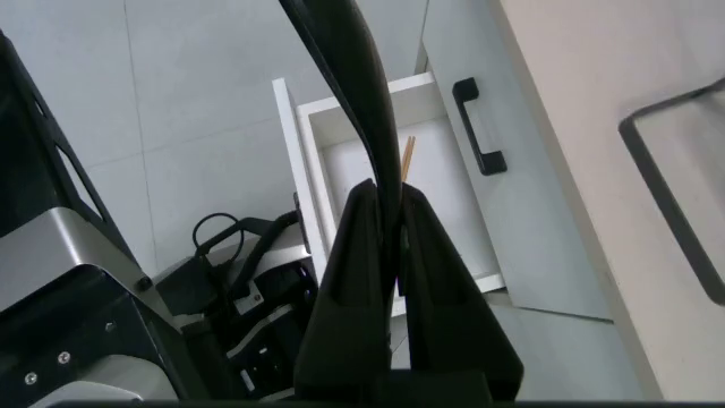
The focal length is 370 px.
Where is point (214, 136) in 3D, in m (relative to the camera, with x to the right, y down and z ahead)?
(-0.404, -0.192, 1.034)

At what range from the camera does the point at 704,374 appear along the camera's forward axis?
0.570 feet

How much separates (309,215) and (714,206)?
0.371 meters

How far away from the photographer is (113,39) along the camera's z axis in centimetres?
115.4

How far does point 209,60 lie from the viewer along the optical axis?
107.5 centimetres

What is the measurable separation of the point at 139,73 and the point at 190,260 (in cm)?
72.7

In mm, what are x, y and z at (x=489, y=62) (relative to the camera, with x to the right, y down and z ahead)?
(111, -120, 308)

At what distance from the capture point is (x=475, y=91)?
35.0 centimetres

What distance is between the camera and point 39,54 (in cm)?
120.1

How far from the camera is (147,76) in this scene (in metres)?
1.108

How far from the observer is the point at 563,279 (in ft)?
0.963

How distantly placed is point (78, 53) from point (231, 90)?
0.572 meters

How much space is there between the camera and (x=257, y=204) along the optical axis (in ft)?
3.209

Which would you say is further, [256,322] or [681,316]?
[256,322]

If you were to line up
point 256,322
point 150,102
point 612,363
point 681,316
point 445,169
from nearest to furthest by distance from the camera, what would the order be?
point 681,316
point 612,363
point 445,169
point 256,322
point 150,102

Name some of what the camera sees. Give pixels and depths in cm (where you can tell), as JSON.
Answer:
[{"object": "wooden chopstick", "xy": [404, 159]}, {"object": "open white drawer", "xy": [339, 170], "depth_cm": 65.0}, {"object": "black spoon", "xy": [344, 68]}]

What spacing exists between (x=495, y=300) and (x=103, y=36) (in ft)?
4.493

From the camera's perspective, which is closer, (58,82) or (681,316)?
(681,316)
